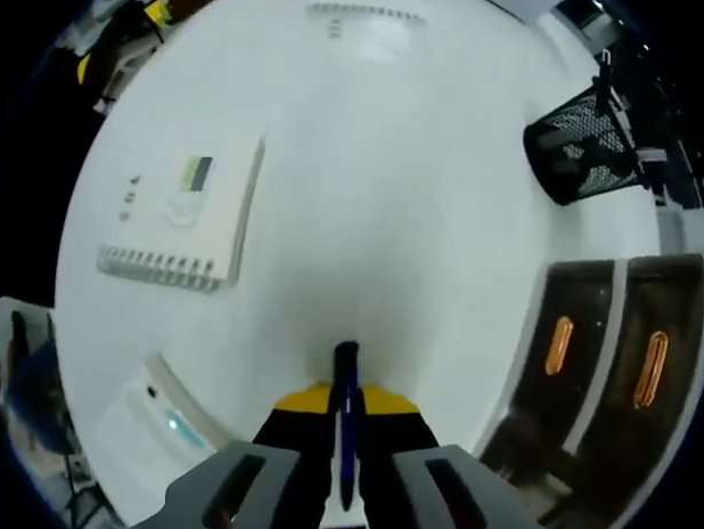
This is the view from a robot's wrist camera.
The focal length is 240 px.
### how far away is point (168, 204) from the white desk at (401, 233)
Measure in cm. Roughly is fine.
13

### So is the spiral notebook at (180, 216) further from the camera than 4.4 centimeters, would you say?
yes

### Depth to point (403, 140), please. Measure in cm. Roughly is fine.
13

### Guess how far the white desk at (401, 233) is from the lens. Measure in cm. Roughly is fine.
13

